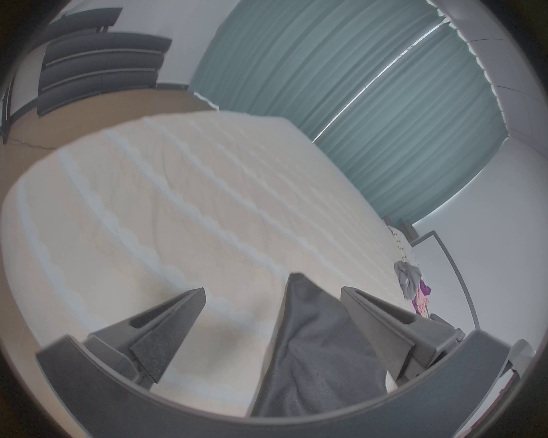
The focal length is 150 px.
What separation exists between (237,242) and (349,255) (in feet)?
1.011

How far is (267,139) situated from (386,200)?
1.736 meters

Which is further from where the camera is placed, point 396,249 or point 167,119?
point 396,249

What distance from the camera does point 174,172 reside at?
0.568 ft

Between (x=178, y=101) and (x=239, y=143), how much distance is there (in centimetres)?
150.0

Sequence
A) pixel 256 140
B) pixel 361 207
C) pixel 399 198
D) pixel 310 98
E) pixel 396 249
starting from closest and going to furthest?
pixel 256 140 → pixel 361 207 → pixel 396 249 → pixel 310 98 → pixel 399 198

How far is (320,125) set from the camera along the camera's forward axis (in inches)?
50.51

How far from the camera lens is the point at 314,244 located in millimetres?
282

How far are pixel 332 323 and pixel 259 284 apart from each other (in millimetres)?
129

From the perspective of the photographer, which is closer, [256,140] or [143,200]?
[143,200]

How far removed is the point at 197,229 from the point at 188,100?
1841 millimetres

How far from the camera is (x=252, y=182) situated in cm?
26.8

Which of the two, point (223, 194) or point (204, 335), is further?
point (223, 194)

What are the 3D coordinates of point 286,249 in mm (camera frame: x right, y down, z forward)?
(21, 46, 227)

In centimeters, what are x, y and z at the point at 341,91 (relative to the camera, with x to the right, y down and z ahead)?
(62.9, -119.1, 102.2)

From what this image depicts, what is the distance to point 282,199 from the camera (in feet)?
0.985

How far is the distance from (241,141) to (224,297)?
34.4cm

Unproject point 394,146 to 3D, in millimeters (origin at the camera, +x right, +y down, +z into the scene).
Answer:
(1230, -743, 1145)

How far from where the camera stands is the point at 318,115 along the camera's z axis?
123.1 cm

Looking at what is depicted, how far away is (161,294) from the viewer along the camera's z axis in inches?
3.99

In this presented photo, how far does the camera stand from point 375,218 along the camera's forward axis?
102.1 centimetres

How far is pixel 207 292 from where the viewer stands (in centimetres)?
12.8

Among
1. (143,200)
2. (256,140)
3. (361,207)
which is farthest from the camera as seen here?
(361,207)
